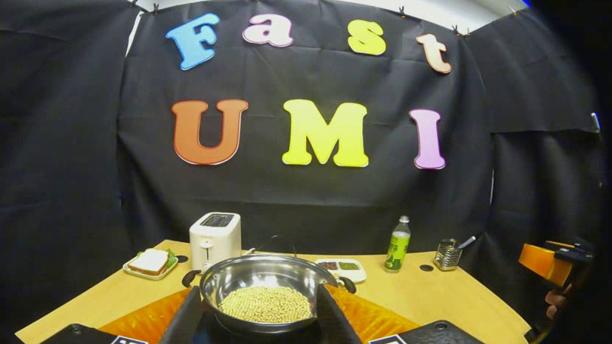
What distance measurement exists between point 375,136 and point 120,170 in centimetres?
110.5

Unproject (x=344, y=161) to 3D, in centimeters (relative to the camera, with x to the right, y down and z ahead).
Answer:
(15.4, -5.0, 94.2)

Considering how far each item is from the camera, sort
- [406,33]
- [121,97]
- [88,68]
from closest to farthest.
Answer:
[88,68] → [121,97] → [406,33]

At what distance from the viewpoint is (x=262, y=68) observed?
884mm

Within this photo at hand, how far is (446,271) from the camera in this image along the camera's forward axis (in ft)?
2.138

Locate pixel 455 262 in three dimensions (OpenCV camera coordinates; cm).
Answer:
(54.4, 33.3, 65.0)

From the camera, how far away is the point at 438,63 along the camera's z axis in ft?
3.122

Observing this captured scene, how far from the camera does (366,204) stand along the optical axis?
948 mm

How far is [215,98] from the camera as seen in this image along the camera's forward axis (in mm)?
861

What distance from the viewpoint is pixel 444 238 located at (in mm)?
897

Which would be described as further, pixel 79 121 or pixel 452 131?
pixel 452 131

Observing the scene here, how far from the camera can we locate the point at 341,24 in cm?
92.7

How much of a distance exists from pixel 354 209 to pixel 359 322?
2.869ft

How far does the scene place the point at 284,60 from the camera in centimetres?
89.6

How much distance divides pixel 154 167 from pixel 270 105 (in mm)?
561

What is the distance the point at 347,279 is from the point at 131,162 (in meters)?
0.970

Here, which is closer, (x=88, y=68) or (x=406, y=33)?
(x=88, y=68)

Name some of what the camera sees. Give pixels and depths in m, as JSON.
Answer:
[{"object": "wooden table", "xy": [443, 296], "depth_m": 0.495}]
